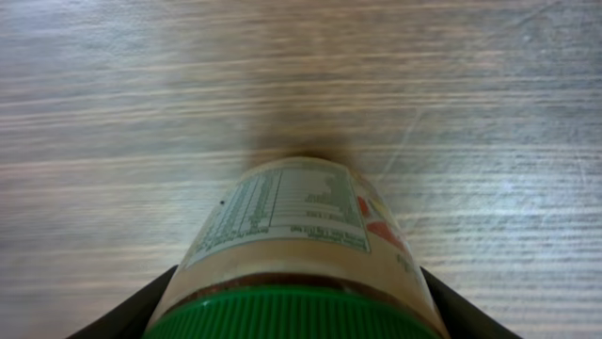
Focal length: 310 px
farther of the spot at (178, 16) and the jar at (293, 247) ... spot at (178, 16)
the green lid at (293, 315) depth (cm) ... 5.0
the spot at (514, 107) distance from lens (cm) ... 10.8
